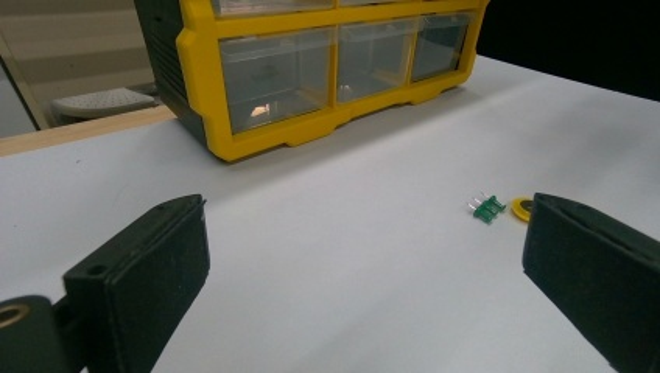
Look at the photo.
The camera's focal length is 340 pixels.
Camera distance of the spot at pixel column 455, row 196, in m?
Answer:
Around 0.28 metres
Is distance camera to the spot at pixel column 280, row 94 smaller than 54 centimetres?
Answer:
Yep
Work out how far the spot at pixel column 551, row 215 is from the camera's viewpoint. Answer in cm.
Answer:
Around 8 centimetres
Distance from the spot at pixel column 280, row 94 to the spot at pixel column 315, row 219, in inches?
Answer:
Around 5 inches
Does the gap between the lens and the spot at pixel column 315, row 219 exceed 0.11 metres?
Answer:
Yep
